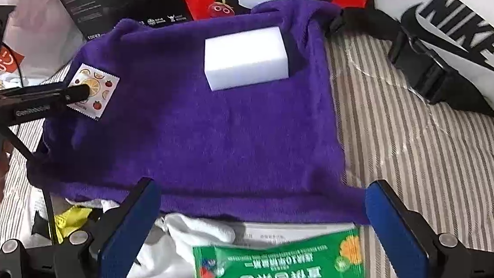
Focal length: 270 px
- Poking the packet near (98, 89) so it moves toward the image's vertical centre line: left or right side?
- Left
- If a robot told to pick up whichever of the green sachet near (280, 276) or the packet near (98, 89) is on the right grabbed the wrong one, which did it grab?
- The packet
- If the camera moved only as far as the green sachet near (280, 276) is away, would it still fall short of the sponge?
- Yes
